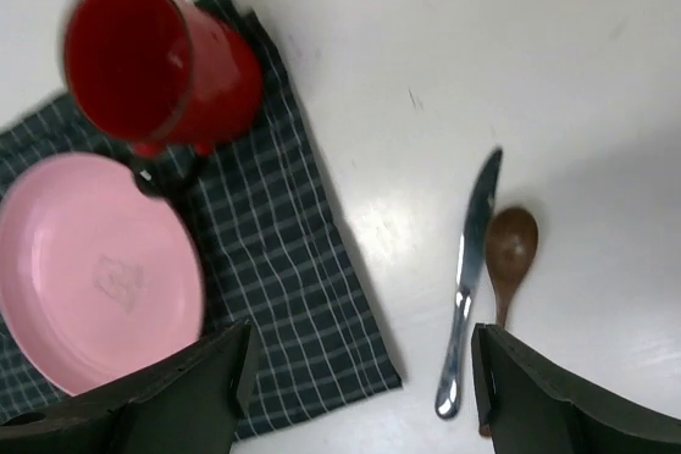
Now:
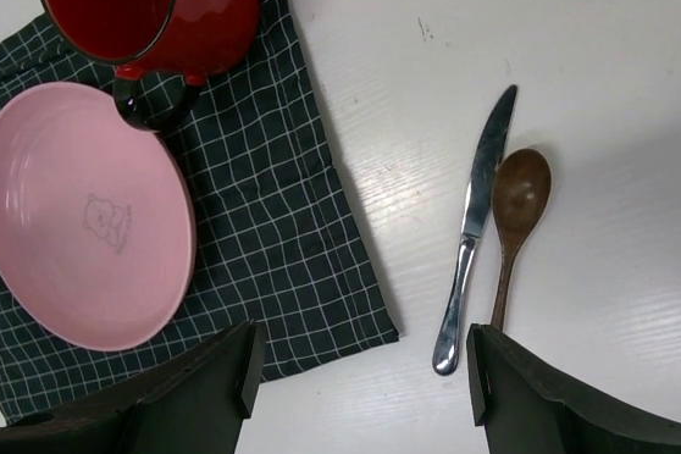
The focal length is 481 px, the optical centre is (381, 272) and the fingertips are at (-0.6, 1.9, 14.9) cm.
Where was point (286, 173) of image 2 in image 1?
[289, 231]
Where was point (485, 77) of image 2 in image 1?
[472, 140]
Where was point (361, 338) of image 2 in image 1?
[366, 385]
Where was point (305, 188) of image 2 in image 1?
[308, 244]
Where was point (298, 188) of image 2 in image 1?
[301, 244]
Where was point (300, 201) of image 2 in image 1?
[303, 257]
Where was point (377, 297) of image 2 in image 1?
[380, 344]
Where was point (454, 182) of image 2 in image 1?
[448, 236]
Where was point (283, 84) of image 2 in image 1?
[285, 150]
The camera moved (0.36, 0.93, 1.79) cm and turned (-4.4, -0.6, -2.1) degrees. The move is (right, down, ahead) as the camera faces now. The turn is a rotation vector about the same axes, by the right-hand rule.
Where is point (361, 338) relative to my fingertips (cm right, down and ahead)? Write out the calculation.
In image 1: (366, 385)
Lens distortion: small
Without the rotation = (366, 385) rotated by (4.4, 0.6, 2.1) degrees = (368, 346)
Parallax in y = 346 - 338 = 8 px, too small to triangulate
Depth ~ 32.9 cm
Right of the camera = (x - centre x) * depth / focal length = (361 - 381) * 32.9 / 481 = -1.4 cm
Down from the camera = (y - centre y) * depth / focal length = (338 - 272) * 32.9 / 481 = 4.5 cm
Offset = (right, down, depth) - fingertips = (-1.4, 4.5, 32.9) - (-0.6, 1.9, 14.9) = (-0.8, 2.6, 18.0) cm
Between the fingers? no
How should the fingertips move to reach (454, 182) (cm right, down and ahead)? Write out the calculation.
In image 1: (448, 236)
Lens distortion: small
Without the rotation = (448, 236) rotated by (4.4, 0.6, 2.1) degrees = (456, 201)
Parallax in y = 201 - 182 = 19 px
Pixels from centre = 201 - 272 = -71 px
Depth = (focal length * move down - pixels from centre * move ahead) / parallax = (481 * 0.93 - (-71) * 1.79) / 19 = (447.33 - (-127.09)) / 19 = 574.42 / 19 = 30.2 cm
Right of the camera = (x - centre x) * depth / focal length = (454 - 381) * 30.2 / 481 = 4.6 cm
Down from the camera = (y - centre y) * depth / focal length = (182 - 272) * 30.2 / 481 = -5.7 cm
Offset = (right, down, depth) - fingertips = (4.6, -5.7, 30.2) - (-0.6, 1.9, 14.9) = (5.2, -7.6, 15.3) cm
Between the fingers? no
